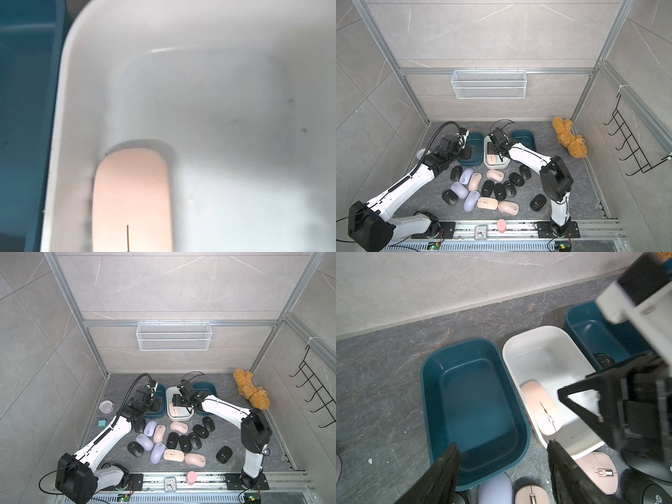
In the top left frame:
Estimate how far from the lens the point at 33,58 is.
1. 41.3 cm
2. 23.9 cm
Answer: 2
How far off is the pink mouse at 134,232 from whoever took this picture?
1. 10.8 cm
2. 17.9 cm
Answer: 2
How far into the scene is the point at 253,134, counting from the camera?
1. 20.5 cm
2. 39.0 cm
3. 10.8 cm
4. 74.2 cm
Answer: 1
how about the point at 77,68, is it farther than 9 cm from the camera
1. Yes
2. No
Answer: 1
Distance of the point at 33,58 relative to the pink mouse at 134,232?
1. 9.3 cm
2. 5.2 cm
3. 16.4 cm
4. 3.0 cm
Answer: 3
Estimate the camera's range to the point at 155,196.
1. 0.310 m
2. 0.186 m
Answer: 2
